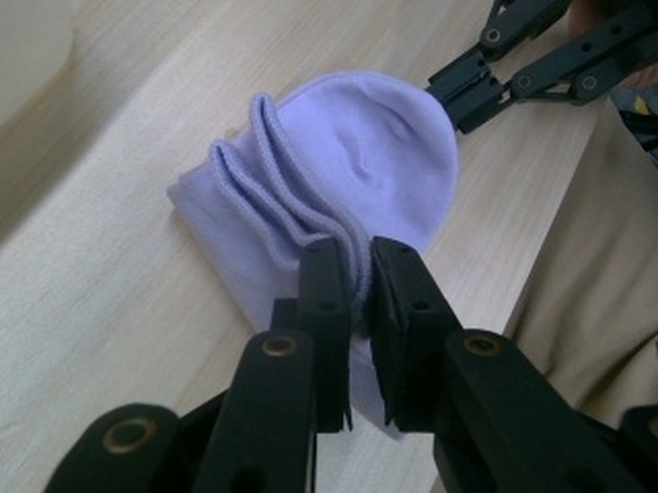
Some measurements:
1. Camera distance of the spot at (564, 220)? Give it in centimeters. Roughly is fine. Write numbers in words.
thirty-three centimetres
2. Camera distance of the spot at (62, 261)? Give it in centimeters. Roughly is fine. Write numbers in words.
fifteen centimetres
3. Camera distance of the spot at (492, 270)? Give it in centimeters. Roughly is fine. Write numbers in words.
twenty-two centimetres
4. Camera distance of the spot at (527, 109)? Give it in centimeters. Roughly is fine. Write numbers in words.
twenty-four centimetres
